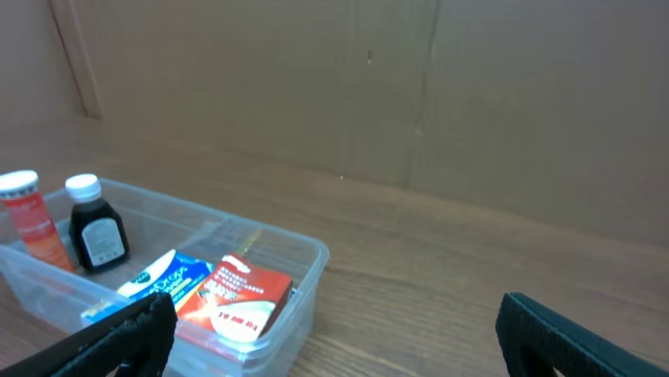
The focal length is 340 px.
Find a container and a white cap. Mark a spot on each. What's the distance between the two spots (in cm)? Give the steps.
Container: at (168, 223), depth ≈ 39.7 cm
White cap: at (82, 184), depth ≈ 36.4 cm
Gap across the image ≈ 9.1 cm
Depth gap = 39.7 − 36.4 = 3.3 cm
Distance = √(gap across the image² + depth gap²) = √(9.1² + 3.3²) = 9.7 cm
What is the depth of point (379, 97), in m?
0.611
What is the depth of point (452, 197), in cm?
63.5
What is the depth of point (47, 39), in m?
0.833
